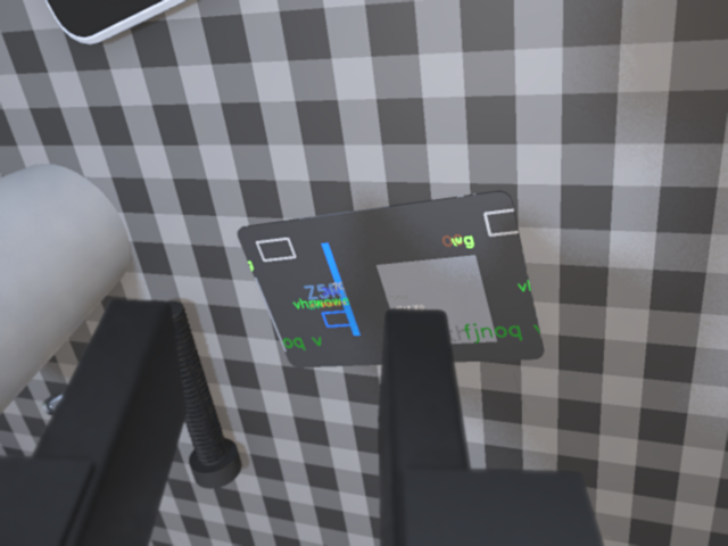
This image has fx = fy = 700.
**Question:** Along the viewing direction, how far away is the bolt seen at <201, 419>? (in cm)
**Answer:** 25.0 cm

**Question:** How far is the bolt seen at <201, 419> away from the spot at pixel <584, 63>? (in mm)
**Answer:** 173 mm

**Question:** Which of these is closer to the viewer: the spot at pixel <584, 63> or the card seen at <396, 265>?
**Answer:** The spot at pixel <584, 63>

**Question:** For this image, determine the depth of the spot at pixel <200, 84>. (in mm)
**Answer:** 196 mm

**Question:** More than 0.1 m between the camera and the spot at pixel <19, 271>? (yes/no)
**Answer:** Yes

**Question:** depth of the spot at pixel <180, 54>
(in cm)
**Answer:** 19.3 cm

